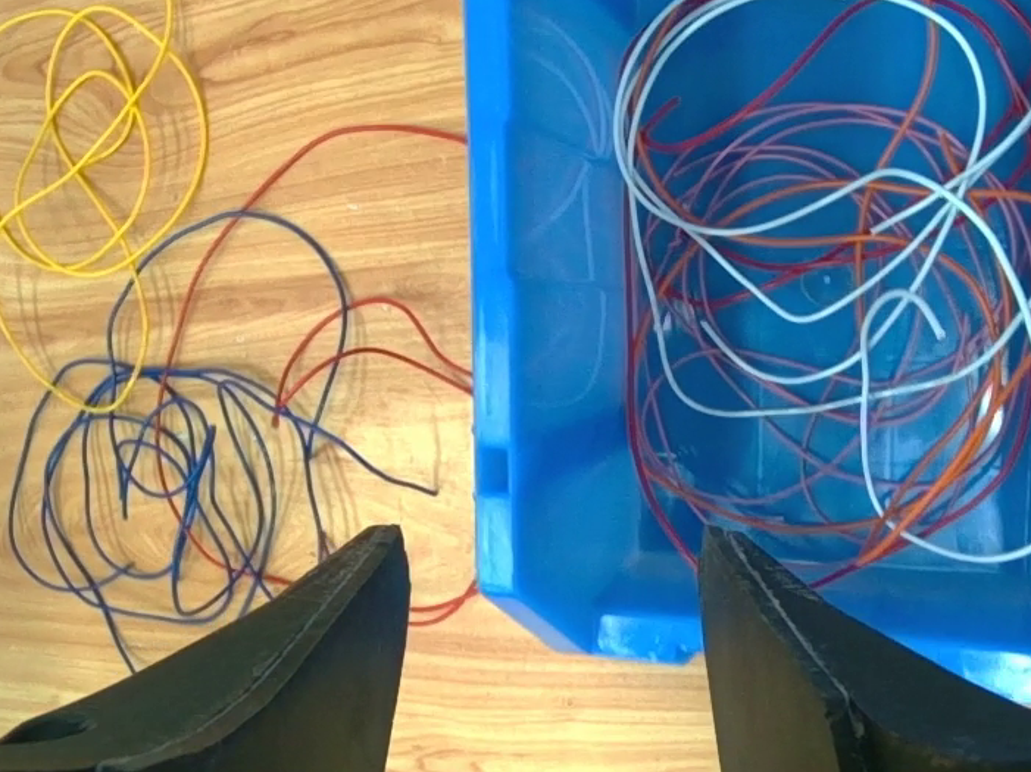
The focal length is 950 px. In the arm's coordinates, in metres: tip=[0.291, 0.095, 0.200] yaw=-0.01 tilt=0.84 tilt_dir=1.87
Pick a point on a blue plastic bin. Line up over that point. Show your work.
Blue plastic bin: pixel (1012, 606)
Spot straight below the gripper: (734, 438)
Offset right in the picture ≈ 0.084 m
Offset up in the picture ≈ -0.045 m
Picture right, in the arm's axes = (cos(yaw), sin(yaw)) = (cos(-0.01), sin(-0.01)) = (1.000, -0.010)
Picture up, in the arm's axes = (-sin(yaw), cos(yaw)) = (0.010, 1.000)
Move = offset right * picture right + offset up * picture up = 0.084 * (1.000, -0.010) + (-0.045) * (0.010, 1.000) = (0.084, -0.046) m
Target = tip + move = (0.291, 0.095) + (0.084, -0.046) = (0.375, 0.049) m
Length of the move = sqrt(0.084^2 + (-0.046)^2) = 0.096 m
Lined up to begin with (within 0.02 m)? 0.096 >= 0.02, so no
